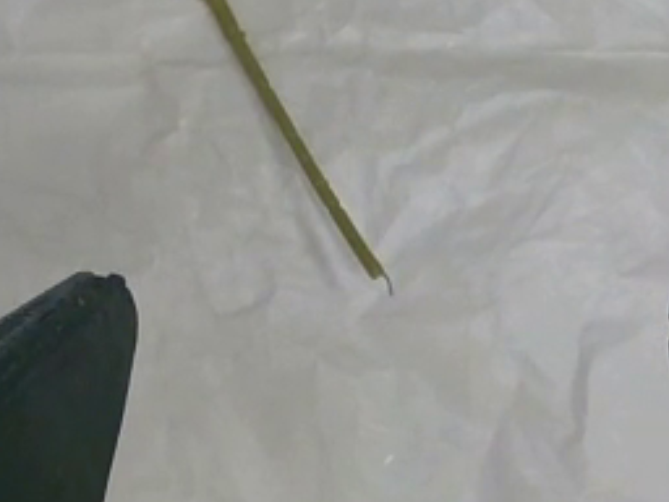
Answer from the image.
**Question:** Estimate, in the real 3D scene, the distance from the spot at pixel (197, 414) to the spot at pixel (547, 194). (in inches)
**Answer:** The distance from the spot at pixel (197, 414) to the spot at pixel (547, 194) is 6.5 in.

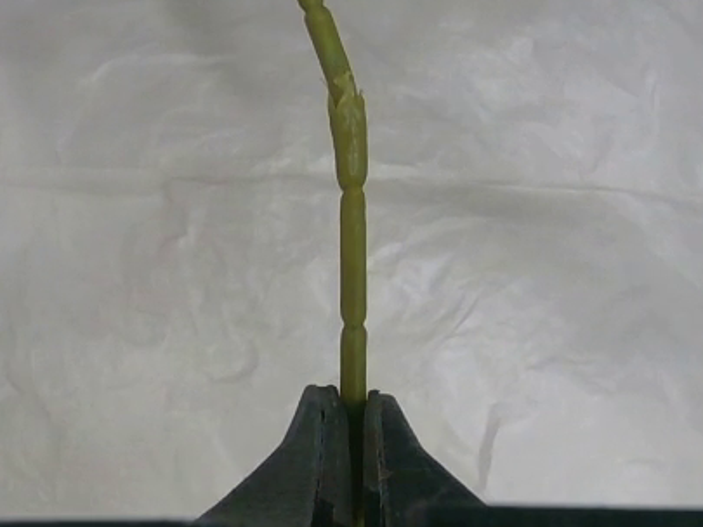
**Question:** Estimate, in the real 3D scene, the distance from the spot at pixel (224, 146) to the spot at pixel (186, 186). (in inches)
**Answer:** The distance from the spot at pixel (224, 146) to the spot at pixel (186, 186) is 1.1 in.

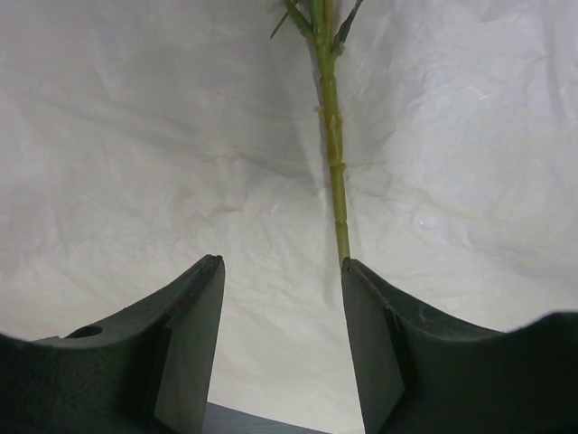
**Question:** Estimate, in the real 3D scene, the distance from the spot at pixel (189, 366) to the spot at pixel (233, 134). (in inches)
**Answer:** The distance from the spot at pixel (189, 366) to the spot at pixel (233, 134) is 3.7 in.

